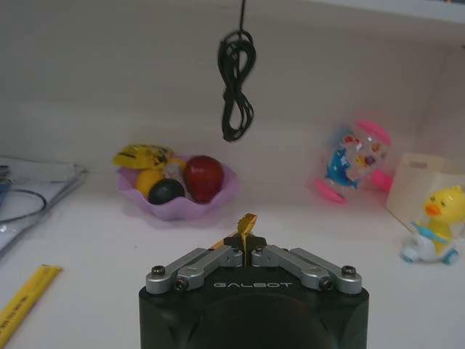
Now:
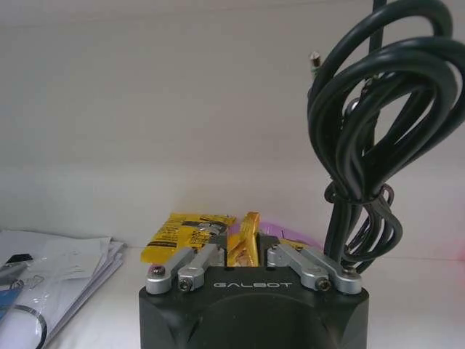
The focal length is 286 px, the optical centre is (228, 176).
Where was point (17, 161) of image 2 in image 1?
out of view
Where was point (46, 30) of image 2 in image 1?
out of view
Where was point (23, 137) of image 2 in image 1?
out of view
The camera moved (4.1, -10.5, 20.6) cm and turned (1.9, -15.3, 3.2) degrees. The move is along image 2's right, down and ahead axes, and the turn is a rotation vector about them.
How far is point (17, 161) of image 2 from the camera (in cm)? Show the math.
Same point in image 1: out of view, so can't triangulate
Depth by eye ≈ 49.0 cm
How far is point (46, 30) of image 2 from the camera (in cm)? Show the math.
Same point in image 1: out of view, so can't triangulate
Depth by eye ≈ 40.9 cm
